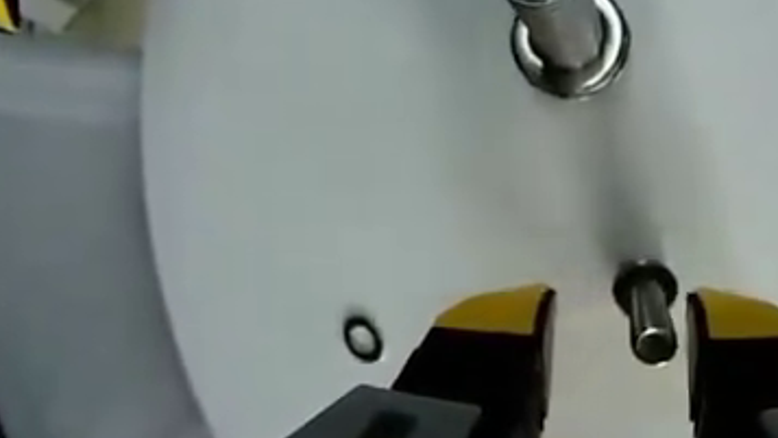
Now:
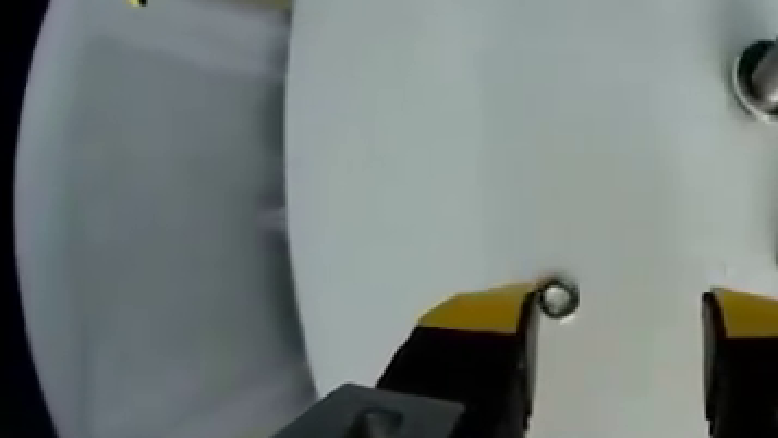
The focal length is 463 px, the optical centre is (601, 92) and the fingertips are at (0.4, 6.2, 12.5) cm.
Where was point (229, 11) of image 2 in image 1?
[88, 63]
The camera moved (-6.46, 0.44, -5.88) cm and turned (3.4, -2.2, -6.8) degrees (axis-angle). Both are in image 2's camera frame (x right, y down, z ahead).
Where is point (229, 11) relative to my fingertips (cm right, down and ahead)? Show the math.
In image 1: (88, 63)
Lens distortion: too large to triangulate
Depth ≈ 21.0 cm
Right of the camera ≈ -22.5 cm
Down from the camera ≈ -4.9 cm
From the fingertips = (right, down, depth) - fingertips = (-22.5, -4.9, 21.0) - (0.4, 6.2, 12.5) = (-22.9, -11.1, 8.5) cm
Between the fingers? no
